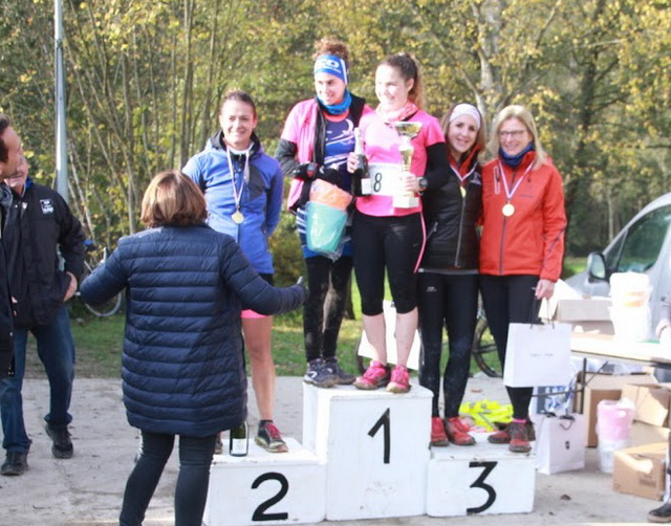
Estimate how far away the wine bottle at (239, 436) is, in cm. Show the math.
Edges: (245, 420), (245, 456)
Actual size ≈ 19.0 cm
Size in the image = 456 − 420 = 36 px
Focal length ≈ 1000 px
Distance from the camera = focal length × actual size / size in the image = 1000 × 19.0 / 36 = 527.8 cm
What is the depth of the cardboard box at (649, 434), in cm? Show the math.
Edges: (630, 434), (667, 434)
Actual size ≈ 25.6 cm
Size in the image = 667 − 630 = 37 px
Distance from the camera = focal length × actual size / size in the image = 1000 × 25.6 / 37 = 691.9 cm
